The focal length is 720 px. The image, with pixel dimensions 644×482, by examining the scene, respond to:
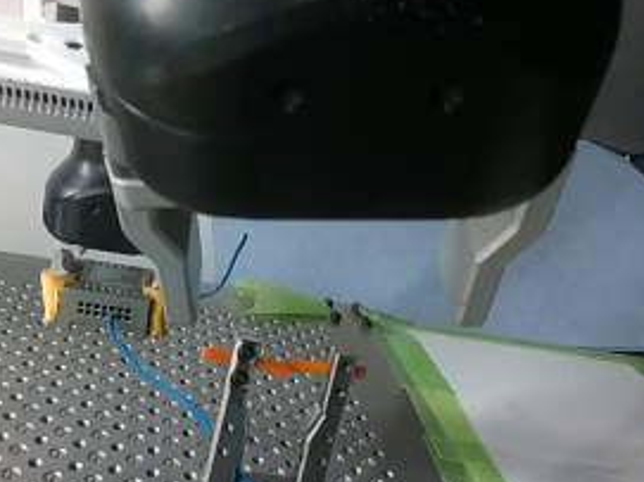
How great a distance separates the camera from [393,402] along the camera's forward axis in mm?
521

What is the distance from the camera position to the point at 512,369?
0.644 meters

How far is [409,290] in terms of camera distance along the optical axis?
2.513ft

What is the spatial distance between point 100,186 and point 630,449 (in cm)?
44.8

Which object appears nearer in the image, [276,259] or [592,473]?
[592,473]

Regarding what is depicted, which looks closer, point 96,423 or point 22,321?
point 96,423

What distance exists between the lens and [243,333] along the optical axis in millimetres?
564

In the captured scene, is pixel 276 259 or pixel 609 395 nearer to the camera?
pixel 609 395

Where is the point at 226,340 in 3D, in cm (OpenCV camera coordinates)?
(-7.3, 7.7, 54.9)

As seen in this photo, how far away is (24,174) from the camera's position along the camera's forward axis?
39.71 inches

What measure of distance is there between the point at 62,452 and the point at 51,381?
2.82 inches

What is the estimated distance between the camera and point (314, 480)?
7.03 inches

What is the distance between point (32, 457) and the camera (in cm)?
36.2

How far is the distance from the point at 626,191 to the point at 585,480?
65.4 cm

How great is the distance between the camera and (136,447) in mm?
392

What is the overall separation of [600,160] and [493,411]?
27.26 inches

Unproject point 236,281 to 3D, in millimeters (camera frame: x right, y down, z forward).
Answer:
(-78, 37, 650)
